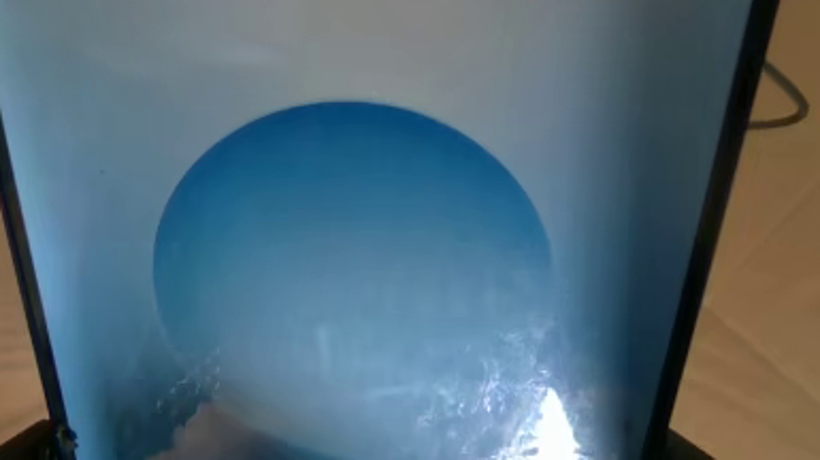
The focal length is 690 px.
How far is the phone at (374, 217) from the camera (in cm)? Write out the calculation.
True size ≈ 7.5 cm
Opposite edges: (7, 217), (720, 217)
Size in pixels = 720 - 7 = 713 px
Distance = focal length × true size / size in pixels = 690 × 7.5 / 713 = 7.3 cm
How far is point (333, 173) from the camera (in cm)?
7.1
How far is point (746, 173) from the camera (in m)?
0.74
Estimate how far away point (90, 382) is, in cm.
8.2
